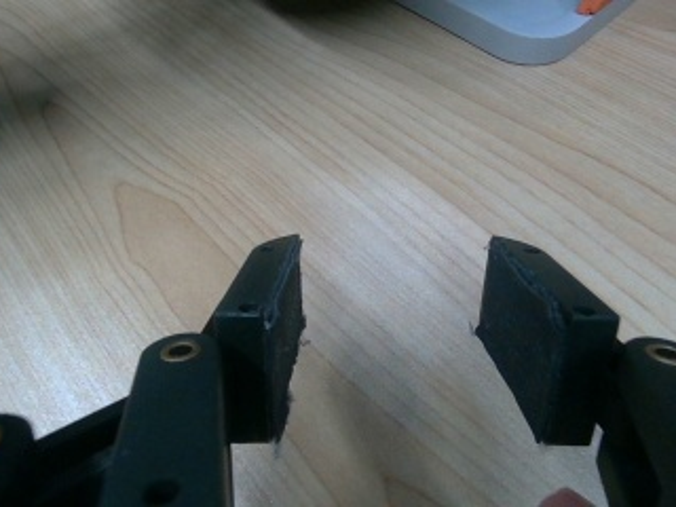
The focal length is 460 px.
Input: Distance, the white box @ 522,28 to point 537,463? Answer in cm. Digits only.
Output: 15.8
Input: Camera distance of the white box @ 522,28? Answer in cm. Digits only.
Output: 17.9
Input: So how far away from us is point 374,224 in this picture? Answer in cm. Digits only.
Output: 14.8
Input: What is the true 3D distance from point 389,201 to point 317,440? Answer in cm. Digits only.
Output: 7.8
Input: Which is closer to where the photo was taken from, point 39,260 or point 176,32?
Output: point 39,260
